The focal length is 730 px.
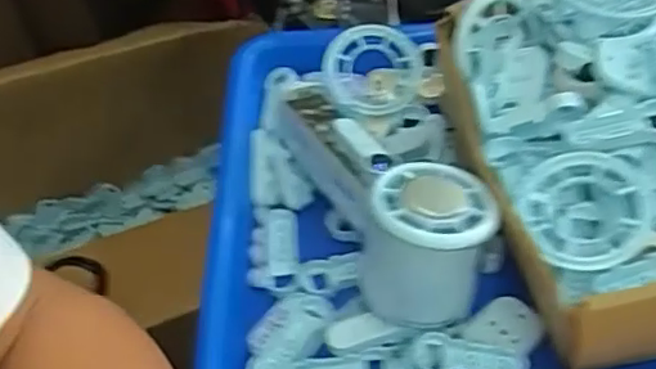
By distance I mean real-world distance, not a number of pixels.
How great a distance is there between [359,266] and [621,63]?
0.166 m

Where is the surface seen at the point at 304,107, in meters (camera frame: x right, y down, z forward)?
(-0.012, -0.043, 0.415)

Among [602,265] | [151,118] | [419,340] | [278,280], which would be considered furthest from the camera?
[151,118]

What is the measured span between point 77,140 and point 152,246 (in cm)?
17.3

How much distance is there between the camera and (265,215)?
16.01 inches

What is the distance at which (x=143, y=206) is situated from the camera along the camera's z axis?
0.957 meters

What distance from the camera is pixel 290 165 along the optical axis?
41.9 cm

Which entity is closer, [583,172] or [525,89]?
[583,172]

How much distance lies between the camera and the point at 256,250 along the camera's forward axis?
394 mm

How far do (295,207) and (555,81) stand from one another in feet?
0.507

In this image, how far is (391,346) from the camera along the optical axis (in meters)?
0.347

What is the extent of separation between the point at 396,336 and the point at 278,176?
0.394ft

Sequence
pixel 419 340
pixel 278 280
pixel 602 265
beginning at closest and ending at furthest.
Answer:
pixel 602 265
pixel 419 340
pixel 278 280

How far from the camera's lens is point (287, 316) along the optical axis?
368 millimetres

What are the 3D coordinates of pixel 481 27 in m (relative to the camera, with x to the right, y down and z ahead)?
(0.080, -0.081, 0.376)

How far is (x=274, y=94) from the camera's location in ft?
1.513

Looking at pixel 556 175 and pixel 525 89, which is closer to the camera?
pixel 556 175

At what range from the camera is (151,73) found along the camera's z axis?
2.693ft

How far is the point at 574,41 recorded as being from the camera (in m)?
0.360

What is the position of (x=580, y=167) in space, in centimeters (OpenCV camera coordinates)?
(11.3, -0.7, 31.7)

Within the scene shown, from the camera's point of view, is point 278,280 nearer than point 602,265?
No

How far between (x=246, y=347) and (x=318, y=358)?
0.115 ft

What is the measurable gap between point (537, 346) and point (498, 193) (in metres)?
0.080
